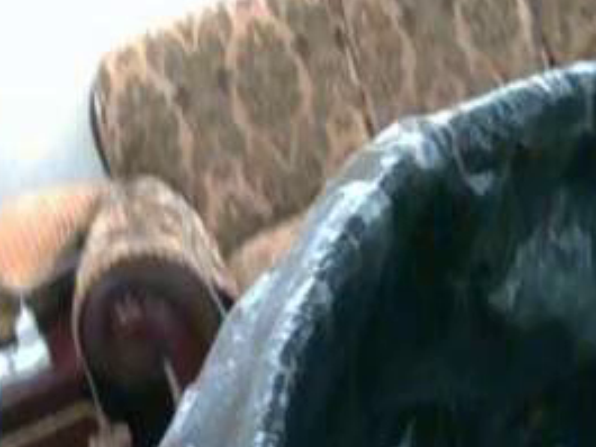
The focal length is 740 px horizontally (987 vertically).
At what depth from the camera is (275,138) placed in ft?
7.02

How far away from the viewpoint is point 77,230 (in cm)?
195.9

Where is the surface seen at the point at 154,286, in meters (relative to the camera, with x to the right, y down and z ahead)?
(-0.319, 0.104, 1.587)

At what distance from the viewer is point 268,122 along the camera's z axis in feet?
7.01

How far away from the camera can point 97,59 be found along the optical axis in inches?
91.08

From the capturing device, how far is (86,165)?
2353 mm

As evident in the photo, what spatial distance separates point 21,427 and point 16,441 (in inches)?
1.10

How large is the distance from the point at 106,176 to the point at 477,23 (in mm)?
1173

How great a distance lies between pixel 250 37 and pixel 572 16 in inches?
36.07

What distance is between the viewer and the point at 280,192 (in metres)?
2.13

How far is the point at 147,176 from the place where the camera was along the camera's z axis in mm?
2090

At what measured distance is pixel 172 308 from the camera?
5.234 feet

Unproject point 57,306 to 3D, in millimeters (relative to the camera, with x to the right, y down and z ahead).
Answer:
(-608, 156, 1782)

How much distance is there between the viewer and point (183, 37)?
6.937 ft

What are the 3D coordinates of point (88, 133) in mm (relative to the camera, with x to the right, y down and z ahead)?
(-683, -220, 2342)
